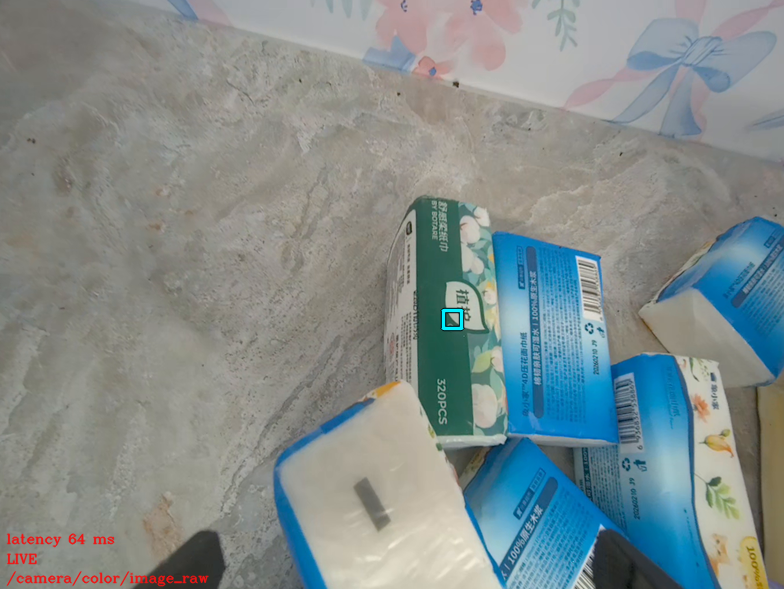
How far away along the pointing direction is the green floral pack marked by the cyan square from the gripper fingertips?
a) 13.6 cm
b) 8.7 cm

a

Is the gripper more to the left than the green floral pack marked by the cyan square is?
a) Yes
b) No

a

